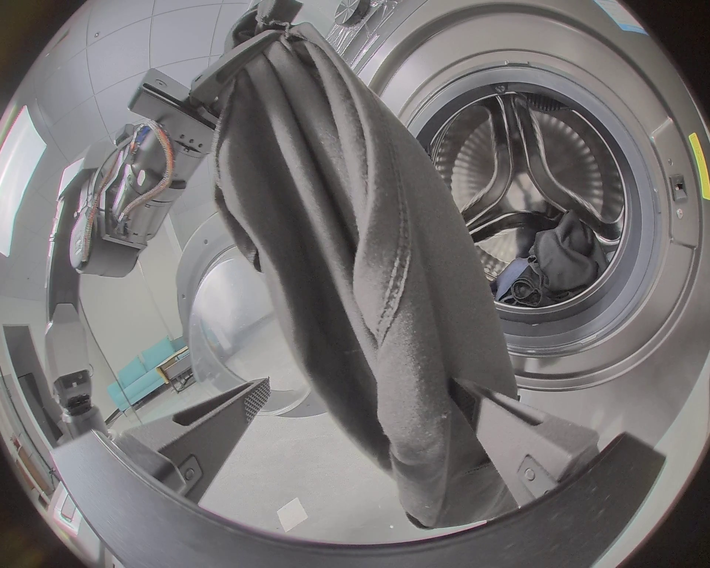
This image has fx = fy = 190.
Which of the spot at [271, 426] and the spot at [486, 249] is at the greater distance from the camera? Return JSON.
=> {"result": "spot at [271, 426]"}
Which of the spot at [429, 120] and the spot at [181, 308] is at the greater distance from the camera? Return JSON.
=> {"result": "spot at [181, 308]"}
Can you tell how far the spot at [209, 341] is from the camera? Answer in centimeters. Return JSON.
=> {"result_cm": 31.5}
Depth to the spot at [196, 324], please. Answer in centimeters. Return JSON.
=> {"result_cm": 29.3}
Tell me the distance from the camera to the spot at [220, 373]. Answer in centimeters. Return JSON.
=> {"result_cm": 33.1}
